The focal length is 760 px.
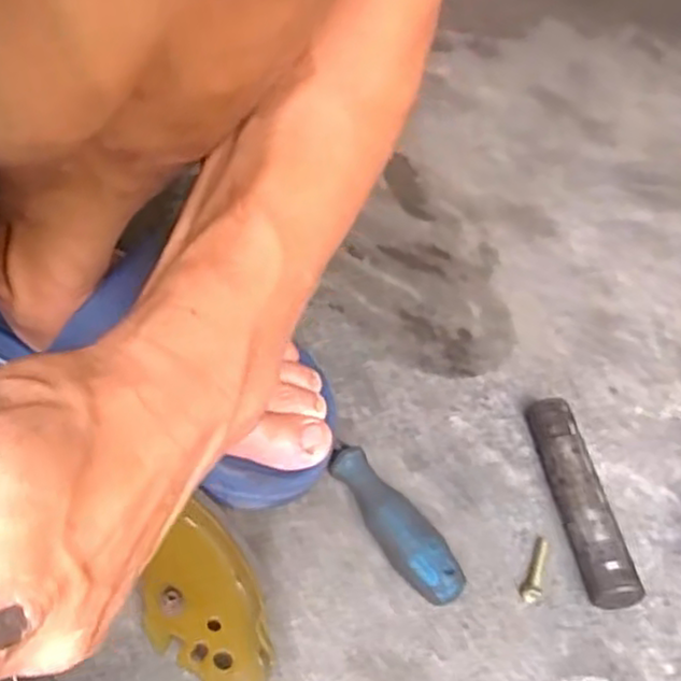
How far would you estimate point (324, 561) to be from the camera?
400mm

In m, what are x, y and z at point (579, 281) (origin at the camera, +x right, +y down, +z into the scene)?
(0.172, -0.040, 0.610)

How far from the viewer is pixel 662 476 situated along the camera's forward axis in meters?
0.49

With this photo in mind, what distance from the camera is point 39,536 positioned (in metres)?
0.17

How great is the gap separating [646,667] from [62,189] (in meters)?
0.36

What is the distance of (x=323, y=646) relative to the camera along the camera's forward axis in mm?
369

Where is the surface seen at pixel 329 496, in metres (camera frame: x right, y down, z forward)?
(-0.008, 0.089, 0.429)

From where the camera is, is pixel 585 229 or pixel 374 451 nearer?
pixel 374 451

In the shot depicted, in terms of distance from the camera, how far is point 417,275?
0.58 metres

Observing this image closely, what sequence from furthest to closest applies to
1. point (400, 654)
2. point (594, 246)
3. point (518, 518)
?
1. point (594, 246)
2. point (518, 518)
3. point (400, 654)

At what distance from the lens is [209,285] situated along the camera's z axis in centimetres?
23.0

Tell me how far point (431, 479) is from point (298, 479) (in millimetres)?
88

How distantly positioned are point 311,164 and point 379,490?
0.20 m

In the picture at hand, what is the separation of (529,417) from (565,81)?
1.503ft

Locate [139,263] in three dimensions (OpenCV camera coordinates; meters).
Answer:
(-0.106, -0.040, 0.389)

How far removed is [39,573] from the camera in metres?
0.17

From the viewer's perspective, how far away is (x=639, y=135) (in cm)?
76.7

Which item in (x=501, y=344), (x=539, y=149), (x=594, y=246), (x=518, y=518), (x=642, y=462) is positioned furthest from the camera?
(x=539, y=149)

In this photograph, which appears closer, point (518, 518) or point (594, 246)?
point (518, 518)

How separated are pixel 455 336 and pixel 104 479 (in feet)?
1.23

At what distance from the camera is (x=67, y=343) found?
39.2 cm

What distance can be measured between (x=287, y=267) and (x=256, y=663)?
0.19m

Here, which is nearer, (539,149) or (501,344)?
(501,344)
